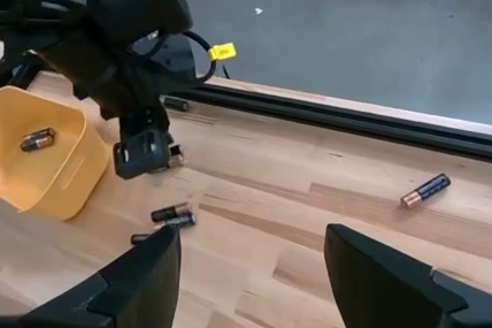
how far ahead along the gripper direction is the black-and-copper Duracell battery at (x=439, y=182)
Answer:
247 millimetres
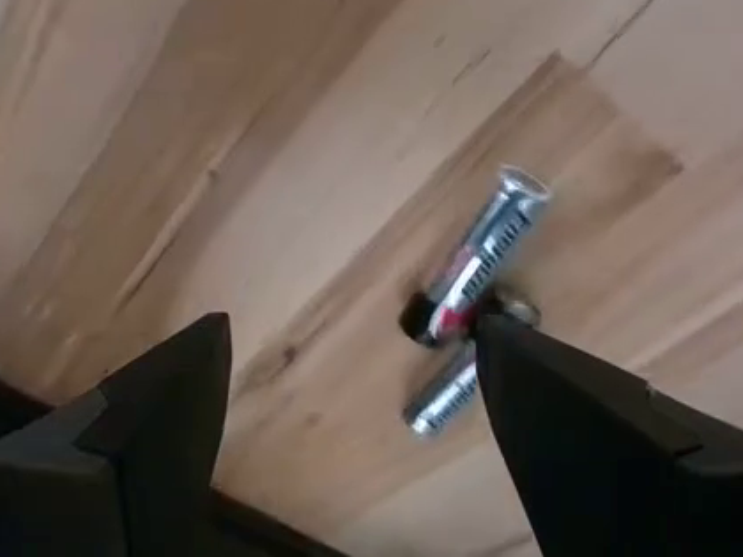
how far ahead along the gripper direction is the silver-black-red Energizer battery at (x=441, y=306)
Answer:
39 millimetres
